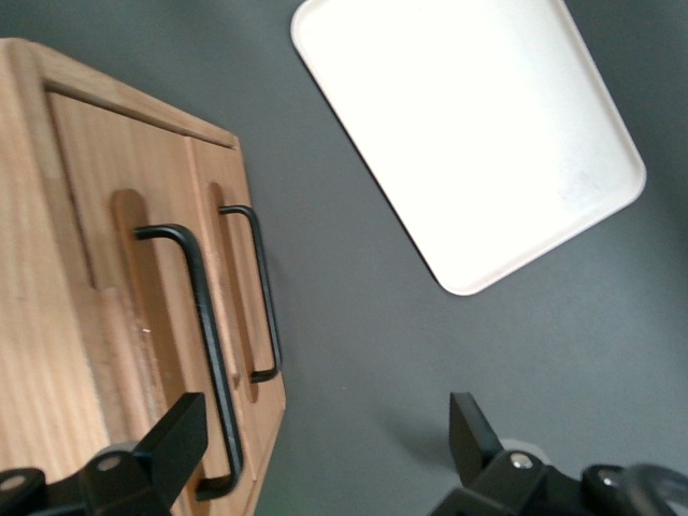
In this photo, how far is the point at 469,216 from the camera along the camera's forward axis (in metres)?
0.499

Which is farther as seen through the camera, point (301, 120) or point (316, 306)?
point (316, 306)

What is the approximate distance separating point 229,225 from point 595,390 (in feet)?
1.648

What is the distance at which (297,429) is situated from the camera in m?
0.558

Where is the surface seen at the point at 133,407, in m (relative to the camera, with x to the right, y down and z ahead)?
(-0.106, 0.074, 0.203)

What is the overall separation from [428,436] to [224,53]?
543mm

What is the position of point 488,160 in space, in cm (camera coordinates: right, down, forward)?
(16.4, -11.5, 48.6)

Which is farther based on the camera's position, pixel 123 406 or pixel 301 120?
pixel 301 120

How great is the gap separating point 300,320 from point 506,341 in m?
0.265

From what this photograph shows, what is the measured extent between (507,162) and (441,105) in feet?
0.338

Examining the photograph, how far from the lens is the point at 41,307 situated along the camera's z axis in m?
0.174

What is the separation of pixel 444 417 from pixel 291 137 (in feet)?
1.343

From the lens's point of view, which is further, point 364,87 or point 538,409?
point 538,409

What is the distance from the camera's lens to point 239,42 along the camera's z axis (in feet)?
1.533

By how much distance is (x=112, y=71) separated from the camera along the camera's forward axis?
0.476 metres

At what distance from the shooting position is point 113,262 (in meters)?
0.197

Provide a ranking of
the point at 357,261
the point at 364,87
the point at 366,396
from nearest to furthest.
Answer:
the point at 364,87, the point at 357,261, the point at 366,396

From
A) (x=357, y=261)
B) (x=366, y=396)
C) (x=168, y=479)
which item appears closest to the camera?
(x=168, y=479)

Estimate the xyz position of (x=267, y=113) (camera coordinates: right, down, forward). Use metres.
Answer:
(-0.095, -0.169, 0.482)

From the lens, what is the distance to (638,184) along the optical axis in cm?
48.7

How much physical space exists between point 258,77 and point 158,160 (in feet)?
0.855

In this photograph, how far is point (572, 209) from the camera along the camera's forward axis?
0.495 meters

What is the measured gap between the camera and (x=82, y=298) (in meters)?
0.178
